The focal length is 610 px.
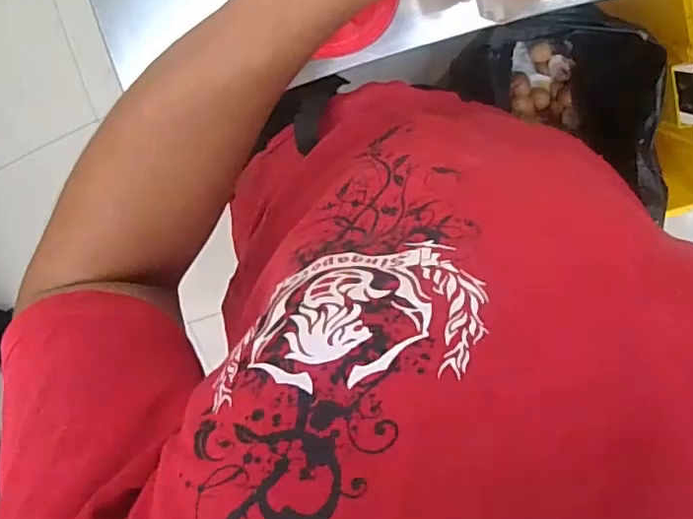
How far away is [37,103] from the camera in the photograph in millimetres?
1655

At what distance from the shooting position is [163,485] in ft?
0.650

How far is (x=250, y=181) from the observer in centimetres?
57.4

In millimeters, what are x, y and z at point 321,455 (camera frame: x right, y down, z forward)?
(-9, 64, 192)

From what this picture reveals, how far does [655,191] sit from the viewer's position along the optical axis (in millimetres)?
884

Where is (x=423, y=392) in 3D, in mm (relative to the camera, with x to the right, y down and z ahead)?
(26, 46, 206)

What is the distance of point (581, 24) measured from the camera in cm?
77.0

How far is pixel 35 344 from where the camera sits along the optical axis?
26.7 cm

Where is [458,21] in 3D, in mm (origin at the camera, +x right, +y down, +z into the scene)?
(108, -236, 563)

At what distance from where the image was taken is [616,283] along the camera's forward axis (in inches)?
10.04

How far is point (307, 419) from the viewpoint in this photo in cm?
20.3

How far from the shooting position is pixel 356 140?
409mm
